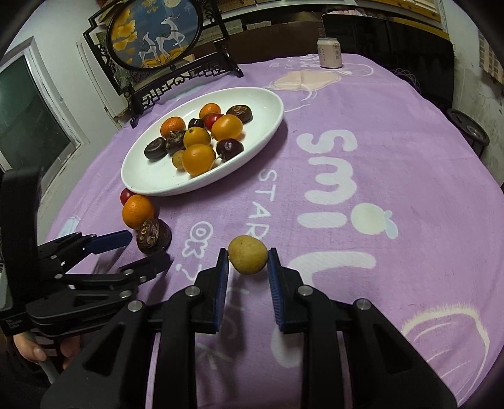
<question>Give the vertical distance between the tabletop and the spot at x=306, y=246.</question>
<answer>About 0.0cm</answer>
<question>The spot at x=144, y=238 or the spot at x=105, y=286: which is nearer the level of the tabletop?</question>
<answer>The spot at x=144, y=238</answer>
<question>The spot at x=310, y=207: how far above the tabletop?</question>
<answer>About 0.0cm</answer>
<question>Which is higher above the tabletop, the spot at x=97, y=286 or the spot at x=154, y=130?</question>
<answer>The spot at x=97, y=286</answer>
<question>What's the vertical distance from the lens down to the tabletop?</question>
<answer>About 13.7cm</answer>
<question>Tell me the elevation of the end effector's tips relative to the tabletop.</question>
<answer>About 1.7cm</answer>
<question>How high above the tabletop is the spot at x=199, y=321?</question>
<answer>About 6.9cm</answer>
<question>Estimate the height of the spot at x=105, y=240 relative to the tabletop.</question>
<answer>About 3.5cm</answer>
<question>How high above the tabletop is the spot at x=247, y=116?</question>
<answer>About 1.7cm</answer>
